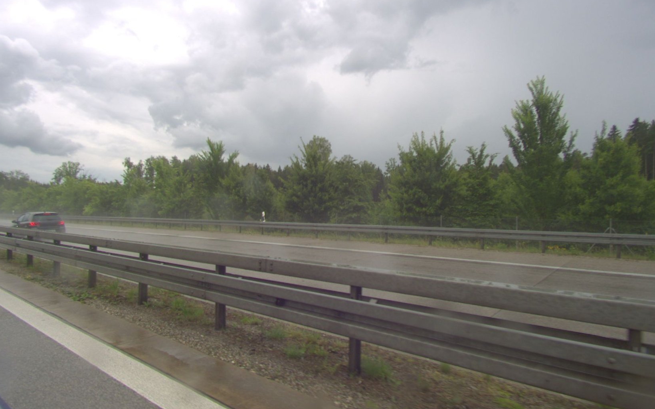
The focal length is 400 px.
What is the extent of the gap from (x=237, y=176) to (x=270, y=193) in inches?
126

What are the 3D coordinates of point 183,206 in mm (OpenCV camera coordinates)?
(-12043, 149, 32449)

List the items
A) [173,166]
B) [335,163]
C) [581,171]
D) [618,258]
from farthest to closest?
[173,166]
[335,163]
[581,171]
[618,258]

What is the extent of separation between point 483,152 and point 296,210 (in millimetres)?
11233

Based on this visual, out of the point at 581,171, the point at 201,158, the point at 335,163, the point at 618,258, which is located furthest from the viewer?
the point at 201,158

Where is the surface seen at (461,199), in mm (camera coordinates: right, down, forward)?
(6401, -224, 19578)

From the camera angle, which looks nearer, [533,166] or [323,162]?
[533,166]

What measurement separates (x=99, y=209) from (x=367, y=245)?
1432 inches

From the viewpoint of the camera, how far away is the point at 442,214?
19255 millimetres

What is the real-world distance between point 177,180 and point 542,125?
90.5 ft

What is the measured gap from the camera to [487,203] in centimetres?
1844

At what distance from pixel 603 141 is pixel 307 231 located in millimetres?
12793

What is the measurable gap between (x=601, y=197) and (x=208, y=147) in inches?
966

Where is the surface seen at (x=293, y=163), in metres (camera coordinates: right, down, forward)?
(-2.14, -2.46, 24.45)

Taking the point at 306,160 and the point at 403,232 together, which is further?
the point at 306,160

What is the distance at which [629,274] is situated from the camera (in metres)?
9.86

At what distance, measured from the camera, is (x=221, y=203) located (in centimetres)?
2895

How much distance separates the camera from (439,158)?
1928 centimetres

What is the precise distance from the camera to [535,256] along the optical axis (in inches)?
535

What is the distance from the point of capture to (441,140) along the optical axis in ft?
64.9

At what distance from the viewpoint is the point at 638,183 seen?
14.7 meters

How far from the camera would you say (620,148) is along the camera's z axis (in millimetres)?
15362

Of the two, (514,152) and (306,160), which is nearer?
(514,152)
